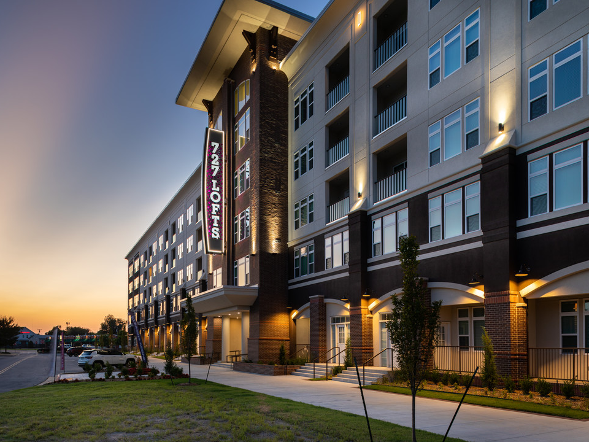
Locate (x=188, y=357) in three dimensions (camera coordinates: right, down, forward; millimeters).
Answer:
(-4921, 6345, 23808)

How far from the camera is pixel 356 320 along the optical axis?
2554 cm

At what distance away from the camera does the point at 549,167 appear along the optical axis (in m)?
16.5

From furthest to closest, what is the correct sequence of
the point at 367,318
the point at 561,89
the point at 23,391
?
the point at 367,318
the point at 23,391
the point at 561,89

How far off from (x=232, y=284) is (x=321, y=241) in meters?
10.2

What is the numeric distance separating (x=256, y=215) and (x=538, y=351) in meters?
20.5

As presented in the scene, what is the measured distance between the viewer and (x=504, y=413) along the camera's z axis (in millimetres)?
13339

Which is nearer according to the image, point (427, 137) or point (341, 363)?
point (427, 137)

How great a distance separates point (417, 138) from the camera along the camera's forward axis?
2280 cm

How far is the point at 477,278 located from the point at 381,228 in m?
7.15

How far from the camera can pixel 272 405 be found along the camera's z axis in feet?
49.4

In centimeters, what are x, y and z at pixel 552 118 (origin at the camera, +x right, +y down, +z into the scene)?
(828, -330, 1642)

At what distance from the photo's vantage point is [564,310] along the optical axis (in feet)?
55.2

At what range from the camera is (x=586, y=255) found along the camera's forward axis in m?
15.1

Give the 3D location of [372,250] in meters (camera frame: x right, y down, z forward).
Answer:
(3.88, 1.49, 25.62)

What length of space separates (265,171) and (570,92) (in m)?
21.1

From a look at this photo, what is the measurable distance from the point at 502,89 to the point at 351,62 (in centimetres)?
1158

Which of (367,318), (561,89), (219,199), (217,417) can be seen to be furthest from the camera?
(219,199)

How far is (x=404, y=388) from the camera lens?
18.9 metres

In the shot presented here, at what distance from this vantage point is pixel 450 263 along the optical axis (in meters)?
20.0

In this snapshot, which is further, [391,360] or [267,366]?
[267,366]

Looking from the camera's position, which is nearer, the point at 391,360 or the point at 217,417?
the point at 217,417

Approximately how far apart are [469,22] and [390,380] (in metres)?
14.7
